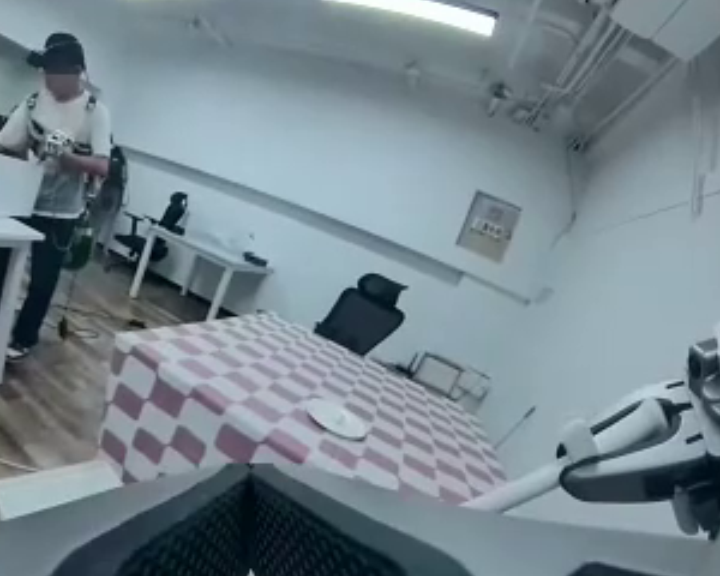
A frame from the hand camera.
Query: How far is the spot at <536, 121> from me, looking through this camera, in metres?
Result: 3.274 metres
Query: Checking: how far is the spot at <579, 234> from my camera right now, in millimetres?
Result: 3067 millimetres
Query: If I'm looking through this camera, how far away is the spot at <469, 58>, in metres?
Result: 2.942 metres
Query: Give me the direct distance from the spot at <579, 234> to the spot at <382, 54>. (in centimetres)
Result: 236.4 centimetres
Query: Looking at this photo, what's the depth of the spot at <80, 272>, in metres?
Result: 2.765 metres
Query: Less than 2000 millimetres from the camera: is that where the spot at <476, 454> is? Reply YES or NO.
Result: YES
